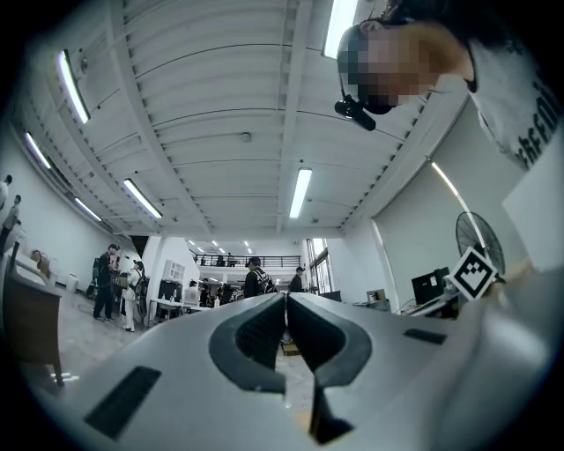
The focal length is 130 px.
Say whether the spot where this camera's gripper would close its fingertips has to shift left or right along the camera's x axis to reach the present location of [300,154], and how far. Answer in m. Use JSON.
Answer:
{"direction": "right", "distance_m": 0.225}

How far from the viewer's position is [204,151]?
5.375 ft

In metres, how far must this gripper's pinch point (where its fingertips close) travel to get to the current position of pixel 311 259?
5.92

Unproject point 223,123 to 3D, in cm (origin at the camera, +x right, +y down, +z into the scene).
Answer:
(-77.7, -131.8, 133.4)

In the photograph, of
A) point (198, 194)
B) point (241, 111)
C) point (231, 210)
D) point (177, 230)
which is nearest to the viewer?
point (241, 111)

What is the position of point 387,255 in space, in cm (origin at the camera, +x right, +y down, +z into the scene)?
(222.8, 62.5, 240.4)

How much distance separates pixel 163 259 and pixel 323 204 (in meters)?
4.97

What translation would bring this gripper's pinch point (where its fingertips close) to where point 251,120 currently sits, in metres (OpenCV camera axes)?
(-0.417, -1.386, 1.240)

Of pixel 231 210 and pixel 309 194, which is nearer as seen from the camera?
pixel 309 194

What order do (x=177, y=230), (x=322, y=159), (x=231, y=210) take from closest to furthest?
(x=322, y=159) < (x=231, y=210) < (x=177, y=230)

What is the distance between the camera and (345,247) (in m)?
3.72

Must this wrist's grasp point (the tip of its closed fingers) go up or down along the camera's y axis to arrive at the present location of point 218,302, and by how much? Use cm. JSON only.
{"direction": "down", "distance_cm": 174.3}

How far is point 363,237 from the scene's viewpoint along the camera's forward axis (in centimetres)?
292.3

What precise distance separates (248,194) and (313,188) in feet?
4.15

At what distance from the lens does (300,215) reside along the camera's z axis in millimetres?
3222

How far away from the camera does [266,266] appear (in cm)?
610.5

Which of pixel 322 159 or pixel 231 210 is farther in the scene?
pixel 231 210

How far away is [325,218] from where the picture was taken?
338.7cm

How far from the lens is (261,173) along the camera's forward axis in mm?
2096

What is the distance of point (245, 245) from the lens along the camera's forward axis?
5513 mm

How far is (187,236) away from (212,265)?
2.41m

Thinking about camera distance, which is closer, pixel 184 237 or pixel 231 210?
pixel 231 210

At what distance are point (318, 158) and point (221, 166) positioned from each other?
1543 mm

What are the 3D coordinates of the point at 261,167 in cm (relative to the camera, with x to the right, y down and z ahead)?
(-37.4, -96.0, 200.3)

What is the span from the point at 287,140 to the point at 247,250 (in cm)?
522.9

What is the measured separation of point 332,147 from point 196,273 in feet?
21.88

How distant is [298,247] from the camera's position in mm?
6462
